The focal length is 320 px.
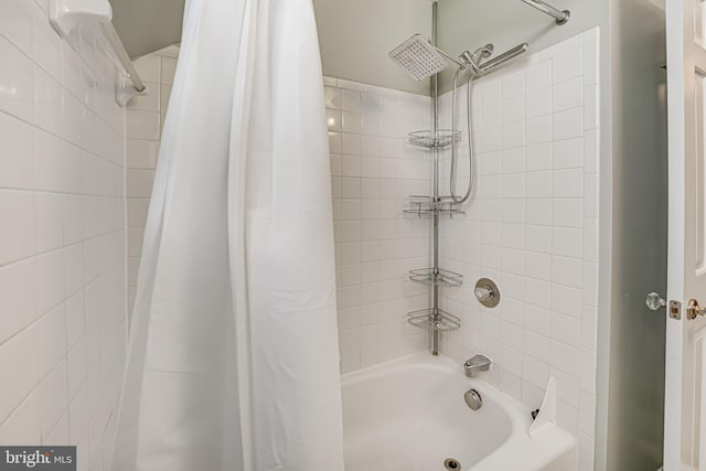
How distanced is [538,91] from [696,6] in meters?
0.49

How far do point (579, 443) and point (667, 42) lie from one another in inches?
53.0

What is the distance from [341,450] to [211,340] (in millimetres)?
362

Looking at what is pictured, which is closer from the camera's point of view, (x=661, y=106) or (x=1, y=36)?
(x=1, y=36)

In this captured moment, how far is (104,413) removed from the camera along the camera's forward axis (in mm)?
878

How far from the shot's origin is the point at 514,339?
1361 mm

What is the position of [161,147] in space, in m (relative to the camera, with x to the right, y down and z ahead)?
(-0.39, -0.18, 0.65)

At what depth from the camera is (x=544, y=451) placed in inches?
43.3

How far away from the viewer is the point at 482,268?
1.49m

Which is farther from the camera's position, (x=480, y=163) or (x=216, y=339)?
(x=480, y=163)

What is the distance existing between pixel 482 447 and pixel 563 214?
104 cm

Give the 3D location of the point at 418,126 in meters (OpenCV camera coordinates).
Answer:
(0.35, -0.58, 1.70)

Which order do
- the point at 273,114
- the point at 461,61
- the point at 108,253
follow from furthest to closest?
the point at 461,61, the point at 108,253, the point at 273,114

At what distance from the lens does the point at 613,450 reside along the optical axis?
112cm

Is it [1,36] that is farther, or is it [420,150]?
[420,150]

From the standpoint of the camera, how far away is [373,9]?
62.1 inches

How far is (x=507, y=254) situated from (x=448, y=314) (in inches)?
19.1

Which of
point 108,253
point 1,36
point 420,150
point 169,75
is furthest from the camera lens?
point 420,150

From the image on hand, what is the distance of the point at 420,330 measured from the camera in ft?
5.79

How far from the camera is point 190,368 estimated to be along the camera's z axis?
65 centimetres

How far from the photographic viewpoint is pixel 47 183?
569 millimetres

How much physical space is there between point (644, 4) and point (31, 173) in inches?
73.1

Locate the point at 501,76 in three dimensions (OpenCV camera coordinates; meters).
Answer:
(0.64, -0.68, 1.38)
